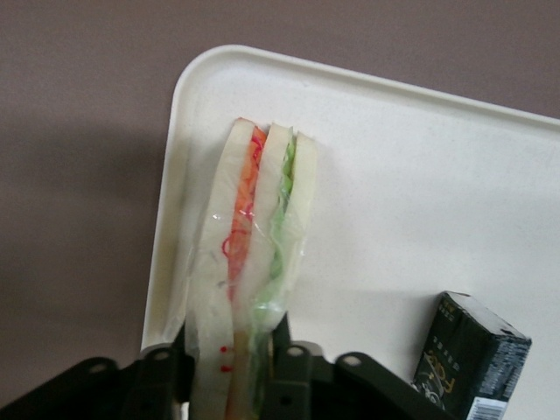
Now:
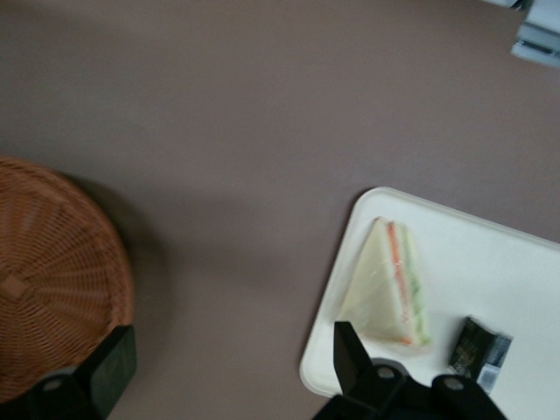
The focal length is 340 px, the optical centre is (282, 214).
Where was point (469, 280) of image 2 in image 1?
[441, 225]
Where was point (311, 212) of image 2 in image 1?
[97, 121]
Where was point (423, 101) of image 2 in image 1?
out of view
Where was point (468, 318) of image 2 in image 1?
[444, 295]
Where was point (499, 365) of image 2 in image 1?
[506, 395]
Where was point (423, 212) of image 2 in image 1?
[333, 94]
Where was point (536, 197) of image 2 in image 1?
out of view
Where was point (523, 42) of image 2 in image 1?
out of view
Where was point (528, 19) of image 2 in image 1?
out of view
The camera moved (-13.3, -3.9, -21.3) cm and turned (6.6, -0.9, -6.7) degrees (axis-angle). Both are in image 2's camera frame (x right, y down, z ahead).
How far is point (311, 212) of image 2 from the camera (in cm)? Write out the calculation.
In image 1: (97, 121)
Lens distortion: small
Without the rotation = (97, 121) rotated by (-6.6, 0.9, 6.7) degrees = (118, 143)
Parallax in x = 118 − 311 = -193 px
Pixels from centre = 118 − 282 = -164 px
Depth = (focal length × move right − pixels from centre × move ahead) / parallax = (340 × (-13.3) − (-164) × (-21.3)) / (-193) = (-4522 − 3493.2) / (-193) = -8015.2 / (-193) = 41.5 cm
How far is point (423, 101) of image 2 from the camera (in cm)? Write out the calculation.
In image 1: out of view, so can't triangulate
Depth by eye ≈ 40.6 cm
